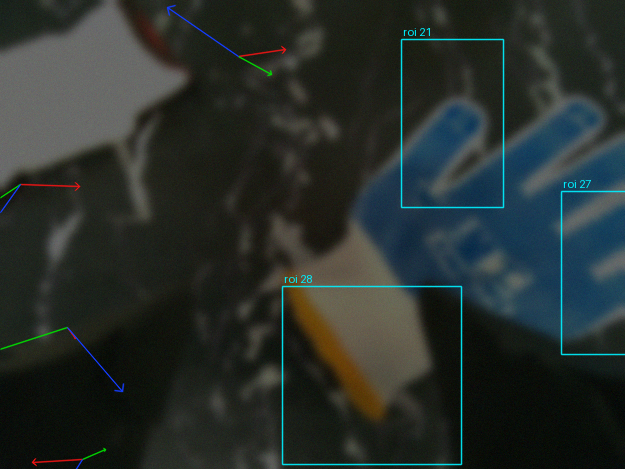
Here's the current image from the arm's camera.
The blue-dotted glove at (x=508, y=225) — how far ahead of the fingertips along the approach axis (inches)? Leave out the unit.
2.1
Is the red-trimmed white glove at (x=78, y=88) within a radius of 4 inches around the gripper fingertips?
no
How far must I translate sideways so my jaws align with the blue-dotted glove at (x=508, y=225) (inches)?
right: 4.1
